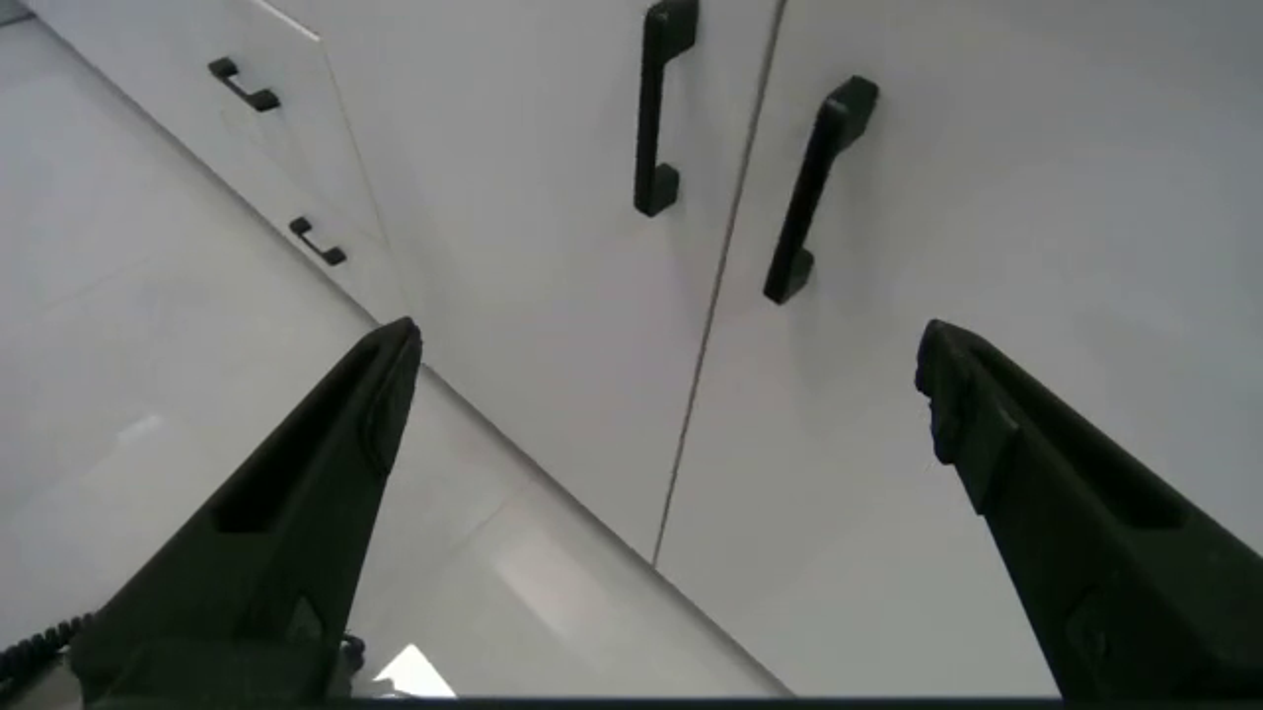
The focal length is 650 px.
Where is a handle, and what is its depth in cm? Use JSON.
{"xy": [849, 105], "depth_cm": 21.5}
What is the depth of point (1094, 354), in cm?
21.6
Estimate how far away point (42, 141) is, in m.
1.24
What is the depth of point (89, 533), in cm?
81.6
